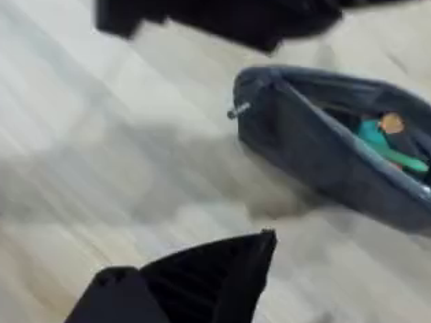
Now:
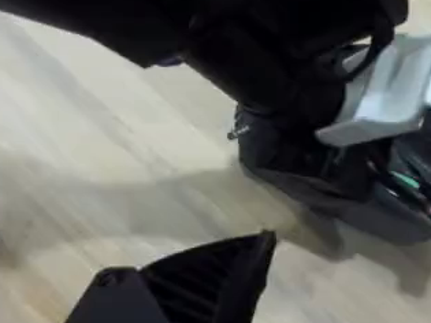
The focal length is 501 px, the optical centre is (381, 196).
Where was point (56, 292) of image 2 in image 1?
[54, 278]
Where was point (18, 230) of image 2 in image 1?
[13, 214]
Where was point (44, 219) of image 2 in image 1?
[39, 202]
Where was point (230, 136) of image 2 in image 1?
[230, 114]
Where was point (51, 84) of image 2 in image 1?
[40, 57]
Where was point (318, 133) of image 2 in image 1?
moved
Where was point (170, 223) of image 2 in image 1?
[168, 206]
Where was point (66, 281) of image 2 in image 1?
[64, 266]
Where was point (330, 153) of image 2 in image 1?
moved
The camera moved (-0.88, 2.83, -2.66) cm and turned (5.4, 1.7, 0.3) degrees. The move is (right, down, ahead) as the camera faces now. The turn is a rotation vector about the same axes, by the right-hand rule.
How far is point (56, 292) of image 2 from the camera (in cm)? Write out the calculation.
In image 1: (54, 278)
Lens distortion: small
With the camera's turn undone = (54, 278) rotated by (-5.4, -1.7, -0.3) degrees = (26, 331)
Disparity in y = 331 - 292 = 39 px
Pixels from centre = 331 - 196 = 135 px
Depth = (focal length * move down - pixels from centre * move ahead) / disparity = (501 * 2.83 - 135 * (-2.66)) / 39 = (1417.83 - (-359.1)) / 39 = 1776.93 / 39 = 45.6 cm
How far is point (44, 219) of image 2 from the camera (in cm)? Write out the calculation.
In image 1: (39, 202)
Lens distortion: small
With the camera's turn undone = (39, 202) rotated by (-5.4, -1.7, -0.3) degrees = (15, 252)
Disparity in y = 252 - 219 = 33 px
Pixels from centre = 252 - 196 = 56 px
Depth = (focal length * move down - pixels from centre * move ahead) / disparity = (501 * 2.83 - 56 * (-2.66)) / 33 = (1417.83 - (-148.96)) / 33 = 1566.79 / 33 = 47.5 cm
